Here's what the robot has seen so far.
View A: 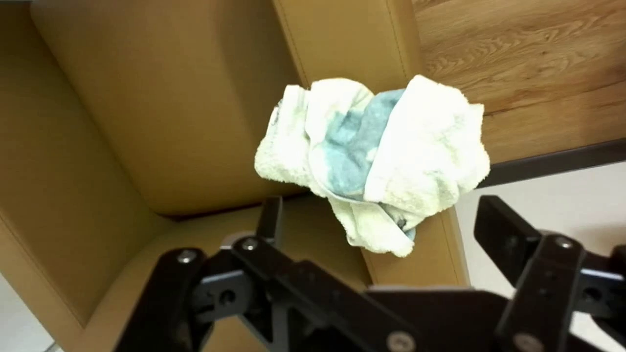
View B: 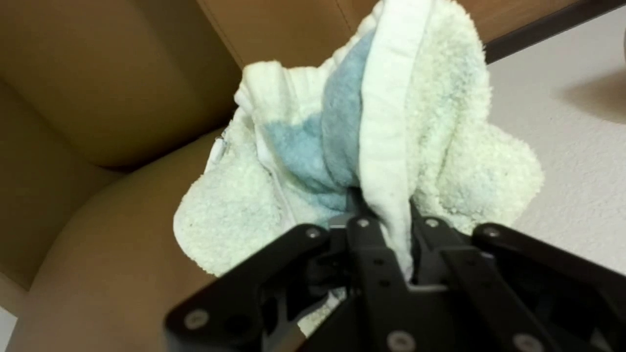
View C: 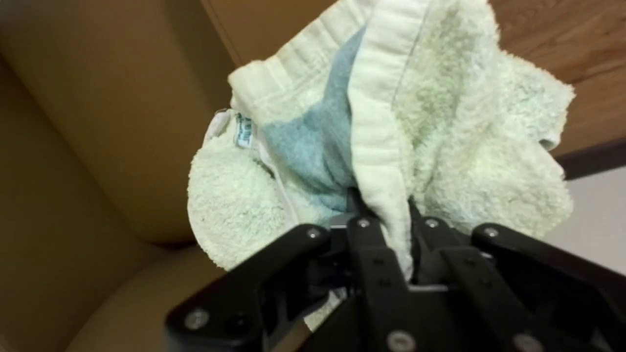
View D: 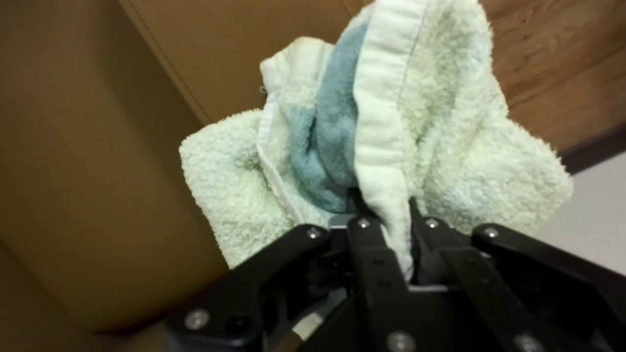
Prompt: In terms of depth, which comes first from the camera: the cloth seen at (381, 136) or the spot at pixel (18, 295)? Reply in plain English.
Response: Measured from the camera, the closer of the cloth seen at (381, 136) and the spot at pixel (18, 295) is the cloth seen at (381, 136).

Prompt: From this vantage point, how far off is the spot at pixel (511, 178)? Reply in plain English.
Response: Relative to the camera, the spot at pixel (511, 178) sits at a depth of 5.3 inches.

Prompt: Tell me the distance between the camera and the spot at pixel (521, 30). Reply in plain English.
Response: The distance from the camera to the spot at pixel (521, 30) comes out to 29.8 inches.

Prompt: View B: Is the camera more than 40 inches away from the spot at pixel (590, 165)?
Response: No

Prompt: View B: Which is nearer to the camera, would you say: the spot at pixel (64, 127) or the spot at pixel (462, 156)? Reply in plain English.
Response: Between the spot at pixel (462, 156) and the spot at pixel (64, 127), the nearer to the camera turns out to be the spot at pixel (462, 156).

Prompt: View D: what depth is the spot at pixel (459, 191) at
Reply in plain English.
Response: The spot at pixel (459, 191) has a depth from the camera of 5.4 inches.

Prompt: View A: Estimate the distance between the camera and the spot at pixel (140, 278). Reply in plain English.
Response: The estimated depth of the spot at pixel (140, 278) from the camera is 27.2 inches.

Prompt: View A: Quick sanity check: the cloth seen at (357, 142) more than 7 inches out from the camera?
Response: Yes

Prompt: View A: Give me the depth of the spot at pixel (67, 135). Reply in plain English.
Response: The distance from the camera to the spot at pixel (67, 135) is 27.3 inches.

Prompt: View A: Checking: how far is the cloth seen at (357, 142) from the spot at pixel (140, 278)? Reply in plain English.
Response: The distance separating the cloth seen at (357, 142) and the spot at pixel (140, 278) is roughly 22.4 inches.

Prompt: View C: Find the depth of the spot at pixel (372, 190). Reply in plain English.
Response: The spot at pixel (372, 190) has a depth from the camera of 5.1 inches.

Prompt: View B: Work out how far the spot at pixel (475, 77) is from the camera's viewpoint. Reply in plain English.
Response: Relative to the camera, the spot at pixel (475, 77) sits at a depth of 5.9 inches.

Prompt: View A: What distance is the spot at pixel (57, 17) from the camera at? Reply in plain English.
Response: The spot at pixel (57, 17) sits 25.7 inches from the camera.

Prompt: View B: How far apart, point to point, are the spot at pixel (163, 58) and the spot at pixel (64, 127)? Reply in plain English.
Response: Going straight from the spot at pixel (163, 58) to the spot at pixel (64, 127) covers 11.5 inches.

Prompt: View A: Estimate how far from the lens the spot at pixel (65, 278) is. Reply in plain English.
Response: The estimated depth of the spot at pixel (65, 278) from the camera is 25.2 inches.

